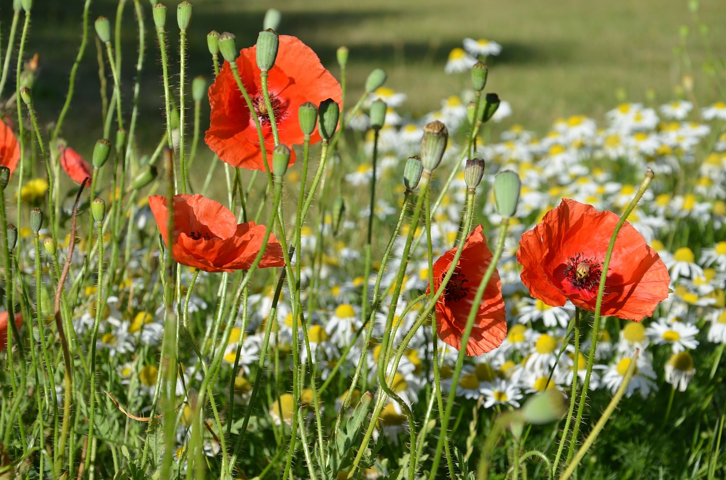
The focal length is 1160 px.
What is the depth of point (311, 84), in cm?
53.5
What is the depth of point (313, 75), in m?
0.53
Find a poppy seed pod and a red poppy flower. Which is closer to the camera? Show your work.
Poppy seed pod: at (433, 145), depth ≈ 41.0 cm
Red poppy flower: at (582, 259), depth ≈ 51.9 cm
Comparison: 41.0 < 51.9
Closer: poppy seed pod
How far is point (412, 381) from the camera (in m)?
0.67
